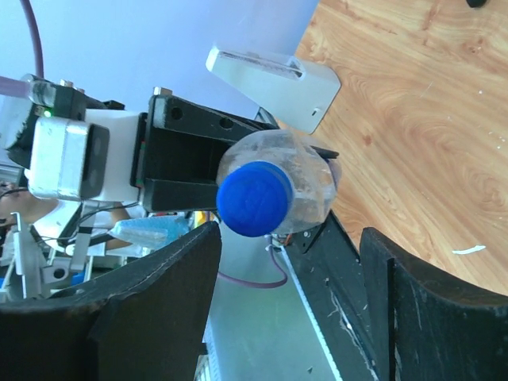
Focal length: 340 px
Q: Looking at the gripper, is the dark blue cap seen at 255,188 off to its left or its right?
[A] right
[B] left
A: [B] left
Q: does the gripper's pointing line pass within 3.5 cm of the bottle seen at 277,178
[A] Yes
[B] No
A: [A] Yes
